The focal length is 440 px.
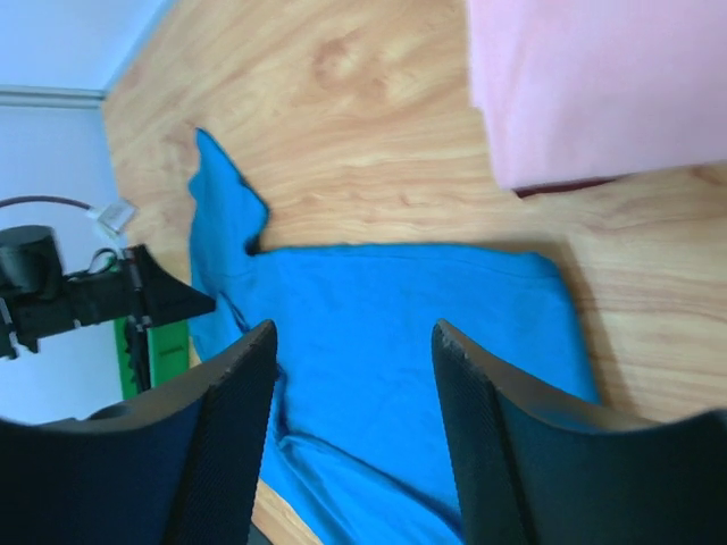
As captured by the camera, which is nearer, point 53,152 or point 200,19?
point 200,19

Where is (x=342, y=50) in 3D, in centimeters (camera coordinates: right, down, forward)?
(-1.1, -15.7, 31.3)

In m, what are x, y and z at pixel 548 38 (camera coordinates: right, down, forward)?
(0.068, -0.084, 0.156)

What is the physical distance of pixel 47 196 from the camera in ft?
2.795

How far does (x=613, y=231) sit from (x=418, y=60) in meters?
0.150

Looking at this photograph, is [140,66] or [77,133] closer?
[140,66]

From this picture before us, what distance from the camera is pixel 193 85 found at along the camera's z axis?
517mm

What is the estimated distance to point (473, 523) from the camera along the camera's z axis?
0.099m

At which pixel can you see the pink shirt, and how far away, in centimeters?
(603, 80), 14.4 centimeters

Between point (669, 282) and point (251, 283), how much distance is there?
39.2cm

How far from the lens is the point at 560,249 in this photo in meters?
0.219

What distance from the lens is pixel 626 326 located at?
7.92 inches

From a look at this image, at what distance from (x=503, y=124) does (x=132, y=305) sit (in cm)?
46.5

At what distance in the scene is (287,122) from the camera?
38.1cm

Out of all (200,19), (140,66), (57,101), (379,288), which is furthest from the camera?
(57,101)

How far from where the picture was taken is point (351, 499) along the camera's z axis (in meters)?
0.411

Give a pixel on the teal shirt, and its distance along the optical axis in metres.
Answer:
[386, 295], 0.322 metres

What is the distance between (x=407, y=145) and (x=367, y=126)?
41 mm

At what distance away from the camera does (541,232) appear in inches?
8.86
